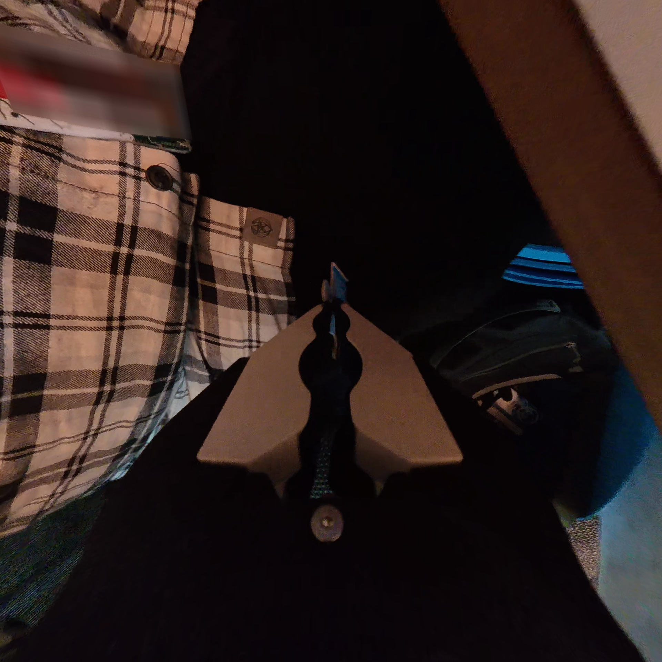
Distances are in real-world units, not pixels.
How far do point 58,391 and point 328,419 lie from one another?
13.3 centimetres

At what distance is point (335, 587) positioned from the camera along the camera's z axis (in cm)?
4.2

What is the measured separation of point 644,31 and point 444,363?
0.180 m

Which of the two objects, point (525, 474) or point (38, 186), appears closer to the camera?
point (525, 474)

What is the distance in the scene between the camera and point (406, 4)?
13.5cm

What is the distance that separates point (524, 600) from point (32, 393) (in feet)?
0.605

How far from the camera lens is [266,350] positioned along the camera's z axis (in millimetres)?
97

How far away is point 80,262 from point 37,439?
0.091 meters

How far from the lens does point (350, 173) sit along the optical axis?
0.512 feet

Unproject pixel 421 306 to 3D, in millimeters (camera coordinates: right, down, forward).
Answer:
(58, -16, 178)

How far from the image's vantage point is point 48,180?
0.115m

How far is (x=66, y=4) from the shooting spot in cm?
12.6

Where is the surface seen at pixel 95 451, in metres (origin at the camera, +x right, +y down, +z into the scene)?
(-0.142, 0.073, 0.168)

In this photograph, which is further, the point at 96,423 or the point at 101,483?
the point at 101,483

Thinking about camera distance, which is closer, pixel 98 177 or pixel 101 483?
pixel 98 177

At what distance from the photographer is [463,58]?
5.27 inches

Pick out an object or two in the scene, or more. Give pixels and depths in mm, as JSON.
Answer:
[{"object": "plaid shirt", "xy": [89, 286], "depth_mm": 129}]

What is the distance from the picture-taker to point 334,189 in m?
0.161
